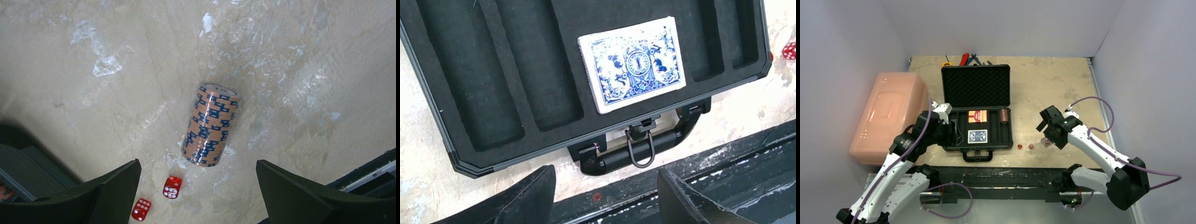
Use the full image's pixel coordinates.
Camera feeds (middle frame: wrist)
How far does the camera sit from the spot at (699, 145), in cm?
35.3 cm
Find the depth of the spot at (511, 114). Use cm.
25.0 cm
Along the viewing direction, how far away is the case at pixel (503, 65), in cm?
22.7 cm
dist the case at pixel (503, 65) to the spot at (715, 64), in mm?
212 mm
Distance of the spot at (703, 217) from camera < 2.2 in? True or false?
False
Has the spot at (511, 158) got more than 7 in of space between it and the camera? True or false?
True
